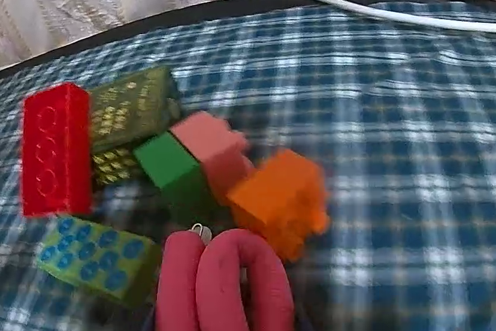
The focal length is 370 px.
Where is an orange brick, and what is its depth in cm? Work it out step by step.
Location: (280, 202)
Edge pixels: (255, 232), (318, 165)
Size in the image = sqrt((318 - 255)**2 + (232 - 165)**2) = 92 px
Physical size ~ 3.4 cm
Distance = focal length * physical size / size in the image = 370 * 3.4 / 92 = 13.7 cm
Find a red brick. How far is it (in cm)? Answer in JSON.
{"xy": [55, 160], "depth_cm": 16.1}
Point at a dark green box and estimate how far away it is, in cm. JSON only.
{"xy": [130, 112], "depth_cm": 18.7}
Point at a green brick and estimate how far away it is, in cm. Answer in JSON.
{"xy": [172, 169], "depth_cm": 15.2}
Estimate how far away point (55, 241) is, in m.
0.167
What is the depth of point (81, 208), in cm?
16.6
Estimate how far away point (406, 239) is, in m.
0.139
